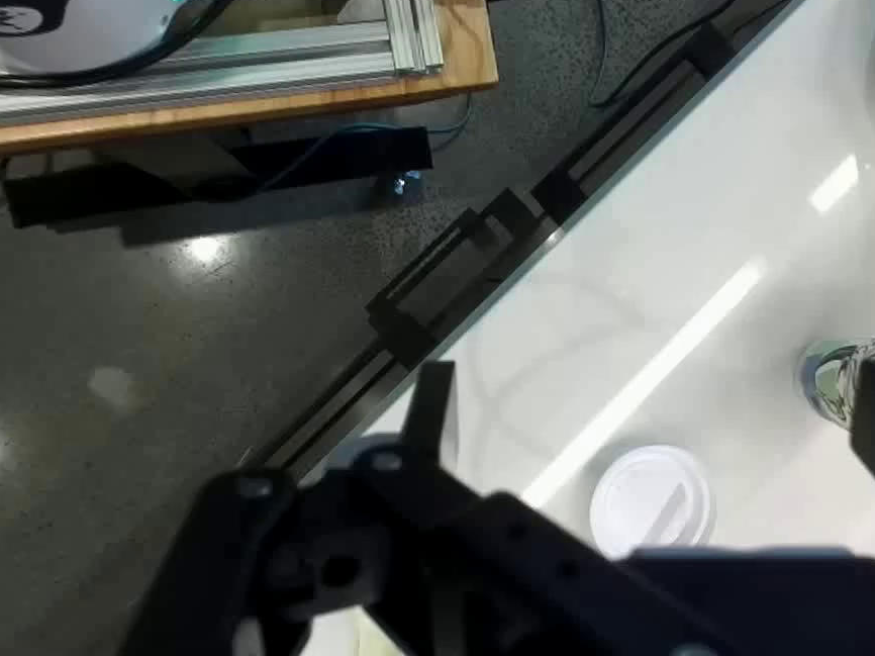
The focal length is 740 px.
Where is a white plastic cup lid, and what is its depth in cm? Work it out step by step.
Position in the image: (652, 500)
Edges: (590, 509), (710, 489)
Span in the image = sqrt((710 - 590)**2 + (509 - 489)**2) = 122 px
Real span ~ 8.8 cm
Depth = focal length * real span / span in the image = 740 * 8.8 / 122 = 53.4 cm
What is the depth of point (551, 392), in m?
0.503
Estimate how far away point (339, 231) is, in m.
1.309
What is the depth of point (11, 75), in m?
0.516
